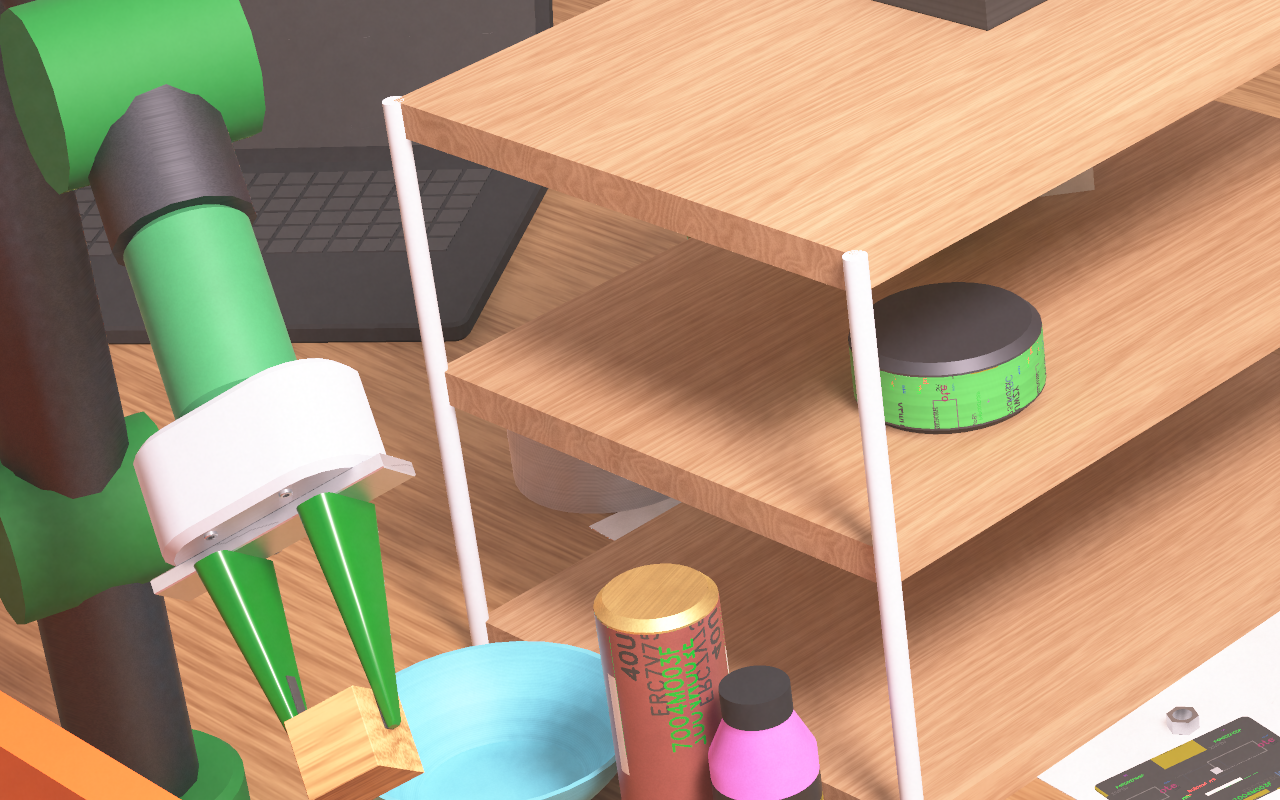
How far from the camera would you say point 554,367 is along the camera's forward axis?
1723 millimetres

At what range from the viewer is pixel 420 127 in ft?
5.464

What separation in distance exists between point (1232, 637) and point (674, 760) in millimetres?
302

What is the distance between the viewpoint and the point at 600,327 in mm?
1754

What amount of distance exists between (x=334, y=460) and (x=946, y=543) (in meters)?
0.346

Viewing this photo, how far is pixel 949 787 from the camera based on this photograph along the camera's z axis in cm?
162.5

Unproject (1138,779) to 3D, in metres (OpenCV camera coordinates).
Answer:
(0.218, 0.166, 1.641)

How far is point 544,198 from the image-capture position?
7.420 ft

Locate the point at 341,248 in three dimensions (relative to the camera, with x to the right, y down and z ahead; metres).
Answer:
(-0.175, -0.089, 2.202)

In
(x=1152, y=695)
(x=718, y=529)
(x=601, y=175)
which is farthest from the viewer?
(x=718, y=529)

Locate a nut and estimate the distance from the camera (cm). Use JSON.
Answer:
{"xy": [1182, 720], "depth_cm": 166.7}

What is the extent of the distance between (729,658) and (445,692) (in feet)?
0.435

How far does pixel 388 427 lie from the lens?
202.3 centimetres

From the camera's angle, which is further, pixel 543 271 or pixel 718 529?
pixel 543 271

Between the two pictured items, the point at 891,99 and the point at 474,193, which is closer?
the point at 891,99

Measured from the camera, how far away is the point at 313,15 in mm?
2309

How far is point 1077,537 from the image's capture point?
1.798 metres

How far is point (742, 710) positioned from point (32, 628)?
19.04 inches

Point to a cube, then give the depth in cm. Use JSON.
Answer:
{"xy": [351, 748], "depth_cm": 129.5}
